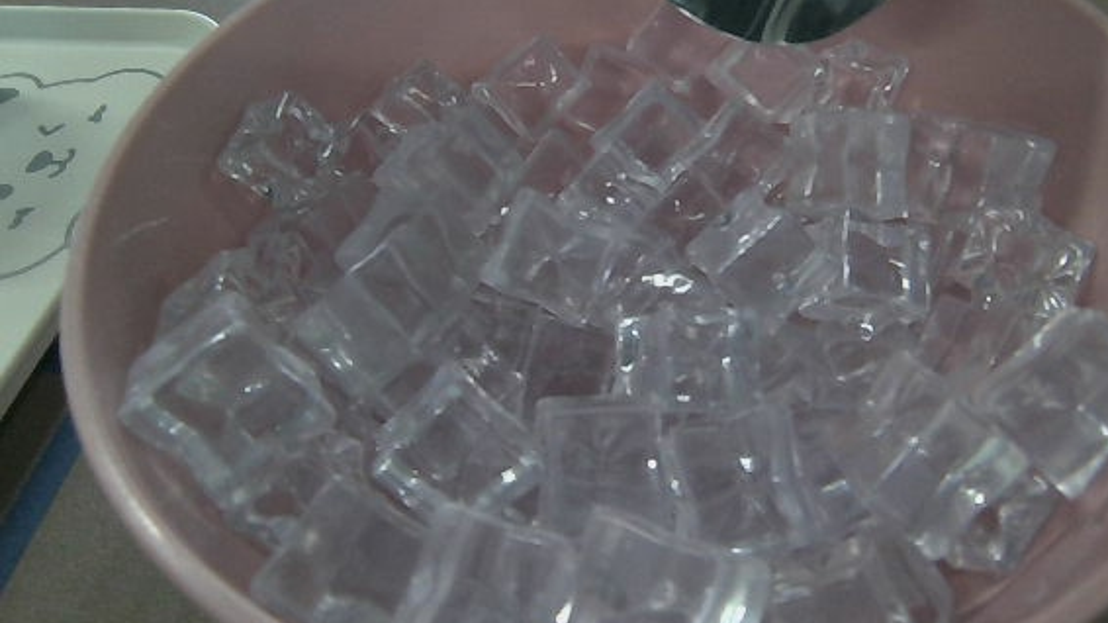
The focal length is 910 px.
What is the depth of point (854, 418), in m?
0.167
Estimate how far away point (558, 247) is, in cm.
21.0
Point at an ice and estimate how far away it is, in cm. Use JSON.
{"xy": [668, 606], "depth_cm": 12.4}
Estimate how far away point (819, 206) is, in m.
0.217
